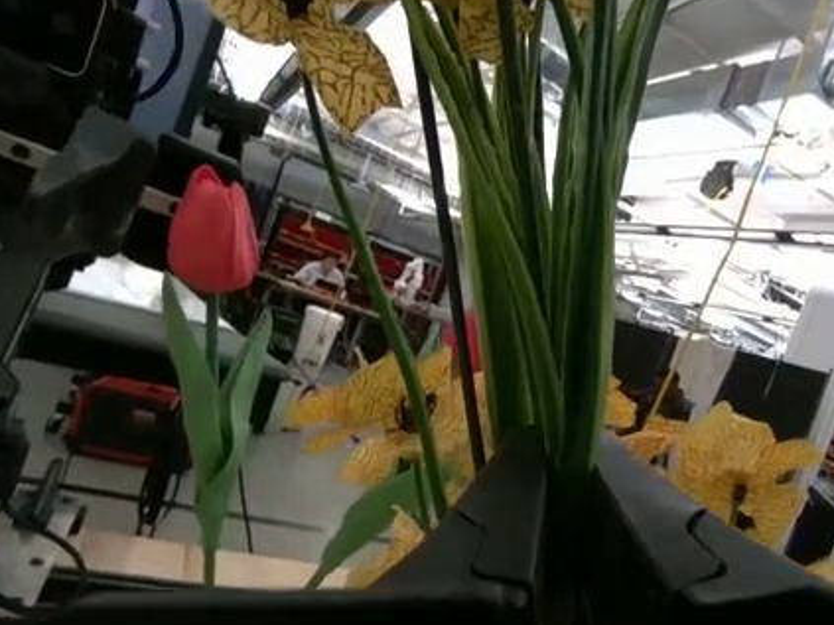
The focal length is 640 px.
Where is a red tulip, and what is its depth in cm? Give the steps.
Pixel: (215, 259)
Opposite edges: (212, 170), (212, 292)
Span in pixels = 292 − 170 = 122 px
True span ≈ 4.8 cm
Depth = focal length × true span / span in pixels = 640 × 4.8 / 122 = 25.2 cm
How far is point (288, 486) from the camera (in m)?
3.384
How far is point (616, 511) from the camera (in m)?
0.079
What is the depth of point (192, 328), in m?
0.255
